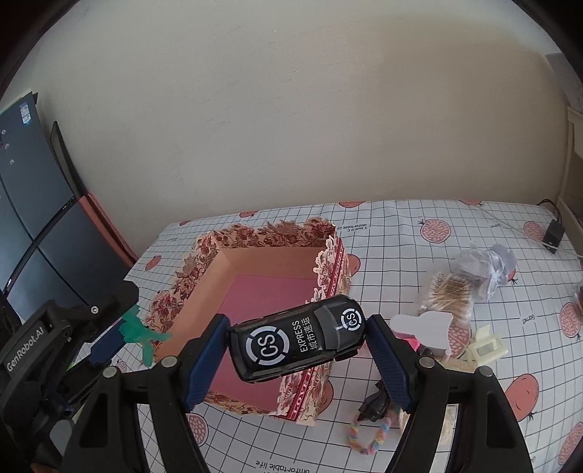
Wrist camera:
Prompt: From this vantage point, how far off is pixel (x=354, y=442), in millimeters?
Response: 174 mm

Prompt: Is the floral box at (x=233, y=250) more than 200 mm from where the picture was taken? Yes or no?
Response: yes

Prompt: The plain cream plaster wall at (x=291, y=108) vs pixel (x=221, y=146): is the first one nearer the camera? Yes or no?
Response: yes

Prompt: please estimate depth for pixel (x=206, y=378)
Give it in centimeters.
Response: 7.6 cm

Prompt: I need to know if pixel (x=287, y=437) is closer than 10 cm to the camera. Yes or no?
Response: no

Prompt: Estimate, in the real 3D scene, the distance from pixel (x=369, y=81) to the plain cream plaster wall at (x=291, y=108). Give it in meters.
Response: 0.191 m

